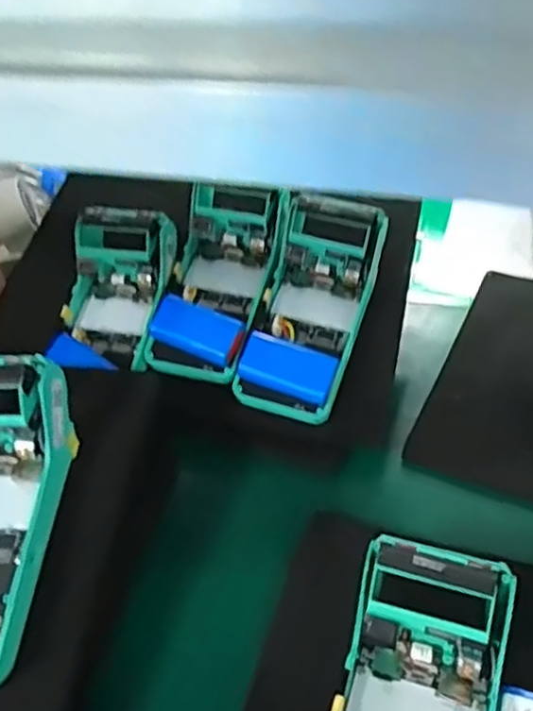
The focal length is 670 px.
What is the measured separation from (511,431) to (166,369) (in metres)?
0.262

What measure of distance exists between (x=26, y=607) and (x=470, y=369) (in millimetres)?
371

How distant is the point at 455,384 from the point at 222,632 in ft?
0.851

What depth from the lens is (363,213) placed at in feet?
1.663

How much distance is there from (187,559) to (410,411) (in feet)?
0.671

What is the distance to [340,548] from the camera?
1.484 ft

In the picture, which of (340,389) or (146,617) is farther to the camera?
(340,389)

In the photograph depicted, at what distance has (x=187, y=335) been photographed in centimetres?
51.0

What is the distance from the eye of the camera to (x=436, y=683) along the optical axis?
0.356 meters

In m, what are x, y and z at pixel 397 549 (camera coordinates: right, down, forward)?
(0.069, 0.102, 0.353)

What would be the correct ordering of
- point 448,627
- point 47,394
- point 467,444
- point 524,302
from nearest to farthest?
point 448,627 < point 47,394 < point 467,444 < point 524,302

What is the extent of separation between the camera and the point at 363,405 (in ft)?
1.667

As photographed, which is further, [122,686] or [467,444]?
[467,444]

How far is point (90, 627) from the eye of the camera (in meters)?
0.368

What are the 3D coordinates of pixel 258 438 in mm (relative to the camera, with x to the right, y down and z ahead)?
(-6, 58, 469)

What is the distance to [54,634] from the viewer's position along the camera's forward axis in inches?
13.98

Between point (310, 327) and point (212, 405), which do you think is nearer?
point (212, 405)

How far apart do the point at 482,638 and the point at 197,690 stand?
0.169 m

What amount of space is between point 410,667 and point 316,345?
233 mm

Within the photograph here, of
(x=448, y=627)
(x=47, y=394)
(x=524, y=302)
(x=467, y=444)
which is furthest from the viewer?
(x=524, y=302)

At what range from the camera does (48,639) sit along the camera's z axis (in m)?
0.353

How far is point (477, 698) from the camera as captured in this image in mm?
347

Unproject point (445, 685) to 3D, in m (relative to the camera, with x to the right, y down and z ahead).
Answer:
(0.094, 0.174, 0.355)
